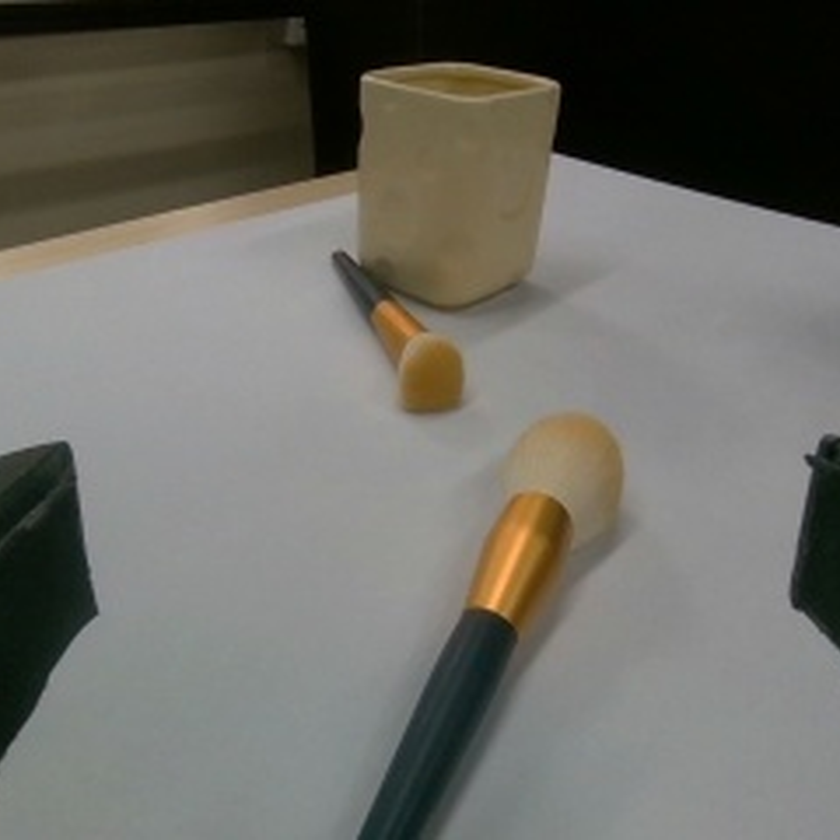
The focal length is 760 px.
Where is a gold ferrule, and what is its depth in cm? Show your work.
Location: (526, 547)
Edge pixels: (489, 542), (558, 576)
Size in pixels = sqrt((558 - 489)^2 + (576 - 542)^2) = 77 px
Real size: about 2.2 cm
Distance = focal length * real size / size in pixels = 760 * 2.2 / 77 = 21.7 cm
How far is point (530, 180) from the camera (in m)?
0.391
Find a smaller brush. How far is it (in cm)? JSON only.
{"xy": [421, 355], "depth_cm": 31.8}
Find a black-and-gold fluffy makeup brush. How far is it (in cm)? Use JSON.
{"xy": [561, 470], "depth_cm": 23.9}
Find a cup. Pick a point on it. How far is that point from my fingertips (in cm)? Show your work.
Where the fingertips would meet: pixel (429, 471), depth: about 11.4 cm
Cup: pixel (460, 117), depth: about 34.7 cm
Forward = object depth - fingertip depth = 34.7 - 11.4 = 23.3 cm
Right of the fingertips: about 3.4 cm
Down from the fingertips: about -14.6 cm
Straight-line distance = sqrt(forward^2 + right^2 + down^2) = sqrt(23.3^2 + 3.4^2 + (-14.6)^2) = 27.7 cm
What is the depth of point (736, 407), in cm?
33.5
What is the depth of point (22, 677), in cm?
7.5
